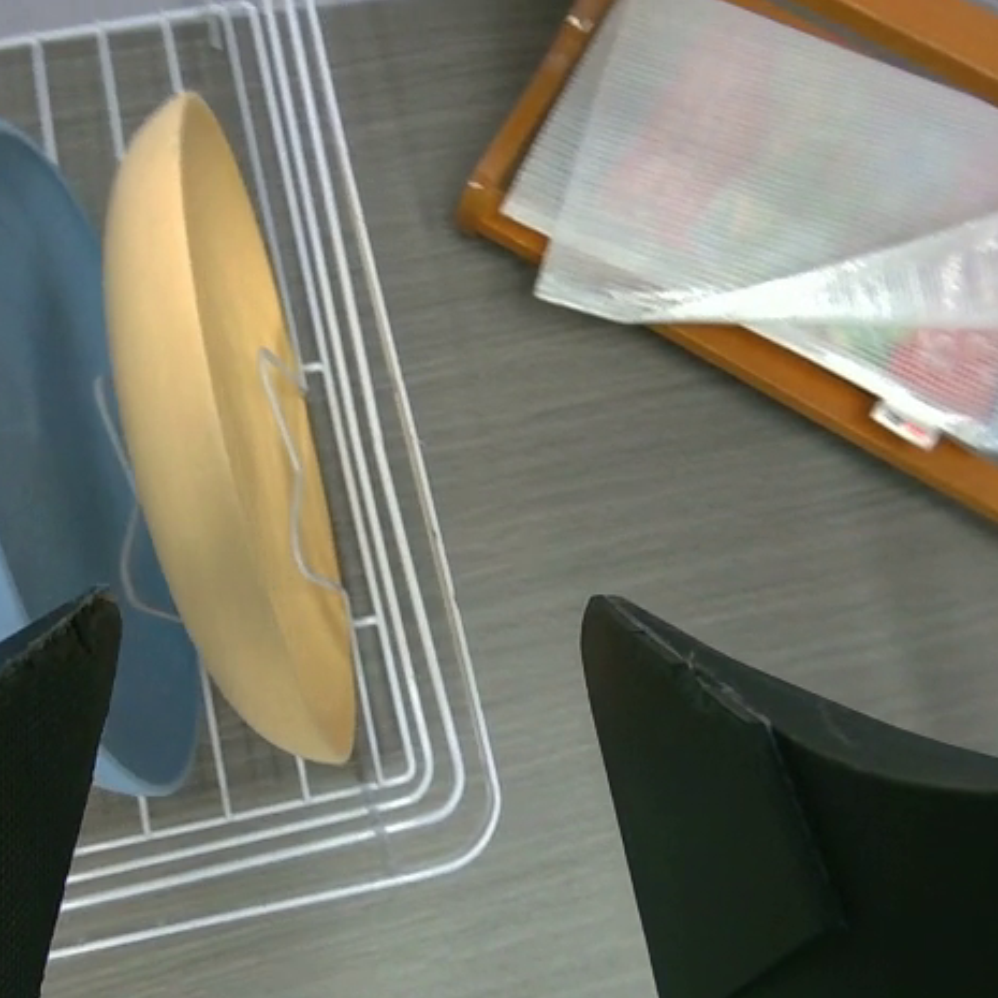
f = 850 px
Suppose the yellow plate seen at x=196, y=316 gets flicked horizontally so it crosses the whole picture before leaving. Does it go right or left? right
Which side edge of the image is the rack seen at x=269, y=831 close to, right or left? left
